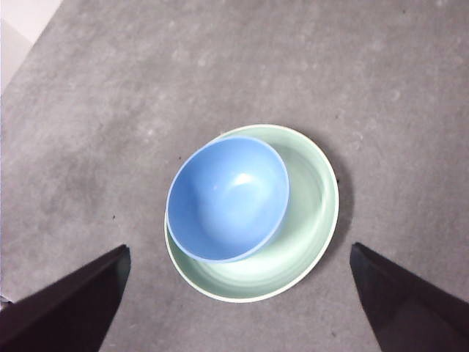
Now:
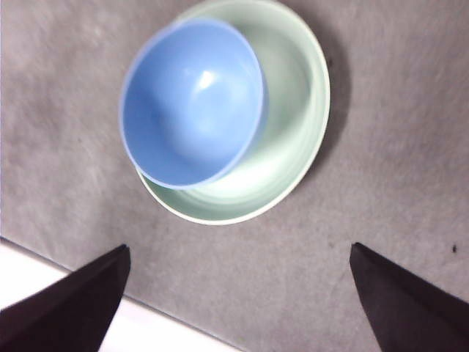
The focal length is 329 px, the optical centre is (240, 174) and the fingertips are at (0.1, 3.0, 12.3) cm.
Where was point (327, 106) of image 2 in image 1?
[336, 212]
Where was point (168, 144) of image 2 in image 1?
[200, 225]
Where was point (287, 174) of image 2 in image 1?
[298, 265]
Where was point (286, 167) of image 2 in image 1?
[297, 259]
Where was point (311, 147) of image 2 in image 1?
[321, 243]
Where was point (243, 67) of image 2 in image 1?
[273, 175]
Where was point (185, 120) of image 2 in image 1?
[217, 209]
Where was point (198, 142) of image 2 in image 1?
[226, 228]
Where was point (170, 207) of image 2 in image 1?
[190, 280]
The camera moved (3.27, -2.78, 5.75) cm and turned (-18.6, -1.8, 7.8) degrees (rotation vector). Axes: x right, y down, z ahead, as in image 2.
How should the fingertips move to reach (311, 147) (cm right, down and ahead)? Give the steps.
Match in image 1: (321, 243)
Lens distortion: small
Corrected for the turn = (321, 243) rotated by (18.6, 1.8, -7.8) degrees = (333, 123)
Parallax in y = 123 - 147 = -24 px
Pixels from centre = 123 - 174 = -51 px
Depth = (focal length * move down - pixels from centre * move ahead) / parallax = (329 * (-2.78) - (-51) * 5.75) / (-24) = (-914.62 - (-293.25)) / (-24) = -621.37 / (-24) = 25.9 cm
Right of the camera = (x - centre x) * depth / focal length = (311 - 240) * 25.9 / 329 = 5.6 cm
Down from the camera = (y - centre y) * depth / focal length = (147 - 174) * 25.9 / 329 = -2.1 cm
Offset = (right, down, depth) - fingertips = (5.6, -2.1, 25.9) - (0.1, 3.0, 12.3) = (5.5, -5.1, 13.6) cm
Between the fingers? no
